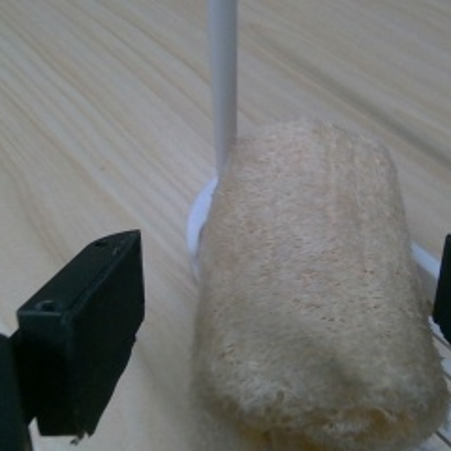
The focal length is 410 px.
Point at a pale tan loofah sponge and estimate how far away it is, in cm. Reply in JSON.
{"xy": [318, 365], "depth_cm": 8.2}
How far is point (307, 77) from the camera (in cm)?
21.6
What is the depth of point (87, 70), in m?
0.215
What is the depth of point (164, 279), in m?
0.158
